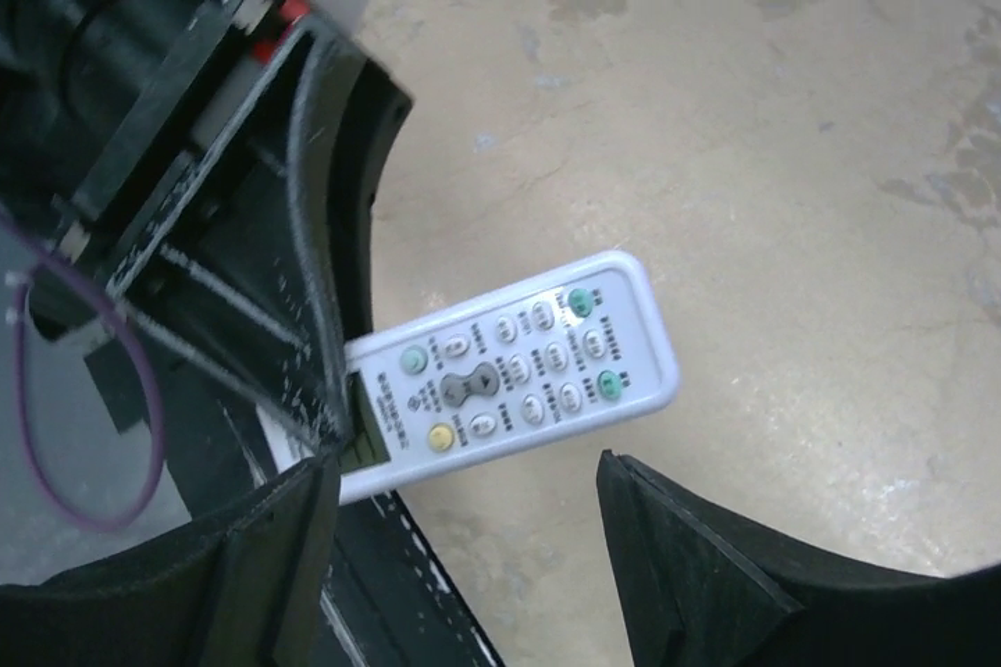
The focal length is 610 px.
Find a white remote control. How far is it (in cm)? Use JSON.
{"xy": [537, 364], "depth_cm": 17.6}
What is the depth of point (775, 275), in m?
0.376
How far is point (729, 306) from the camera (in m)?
0.373
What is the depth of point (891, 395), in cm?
34.6
